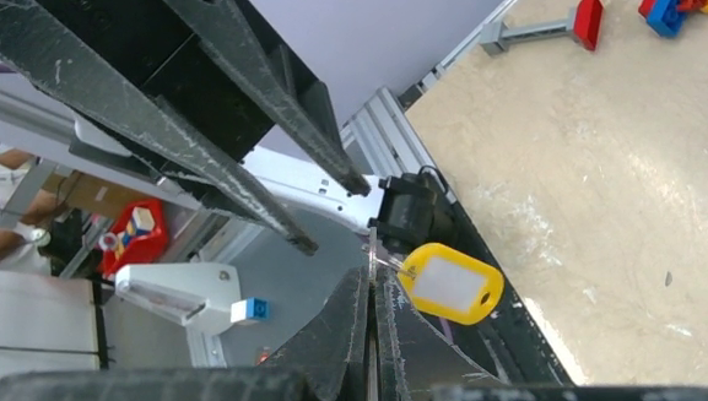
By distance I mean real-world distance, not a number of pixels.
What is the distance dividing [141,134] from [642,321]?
524 mm

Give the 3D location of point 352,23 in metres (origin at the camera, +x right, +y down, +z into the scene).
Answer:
(-0.001, -0.258, 0.786)

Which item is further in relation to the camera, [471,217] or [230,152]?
[471,217]

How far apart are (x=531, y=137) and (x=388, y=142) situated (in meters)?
0.242

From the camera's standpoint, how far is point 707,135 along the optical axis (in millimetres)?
537

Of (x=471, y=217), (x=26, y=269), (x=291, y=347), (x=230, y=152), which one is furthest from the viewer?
(x=26, y=269)

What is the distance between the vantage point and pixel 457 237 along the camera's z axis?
2.290ft

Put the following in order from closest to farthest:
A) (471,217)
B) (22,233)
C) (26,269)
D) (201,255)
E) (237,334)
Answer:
(471,217) → (237,334) → (201,255) → (22,233) → (26,269)

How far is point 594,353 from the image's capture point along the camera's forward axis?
0.544m

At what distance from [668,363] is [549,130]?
30.4cm

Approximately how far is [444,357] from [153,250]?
4.236 feet

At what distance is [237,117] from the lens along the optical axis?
220mm

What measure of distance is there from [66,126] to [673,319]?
76.4 cm

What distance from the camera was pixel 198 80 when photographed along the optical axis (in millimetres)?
207

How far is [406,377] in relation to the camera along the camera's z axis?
0.245 ft

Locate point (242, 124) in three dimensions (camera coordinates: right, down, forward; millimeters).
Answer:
(-46, -31, 222)

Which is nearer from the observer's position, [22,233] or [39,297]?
[22,233]

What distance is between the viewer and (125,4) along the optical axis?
18.7 centimetres

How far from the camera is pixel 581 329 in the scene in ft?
1.840

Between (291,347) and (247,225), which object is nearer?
(291,347)

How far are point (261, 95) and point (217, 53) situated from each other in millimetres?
20

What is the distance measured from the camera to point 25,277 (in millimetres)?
2930

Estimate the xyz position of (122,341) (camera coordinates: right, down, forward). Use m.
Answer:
(-1.247, 0.761, 2.896)
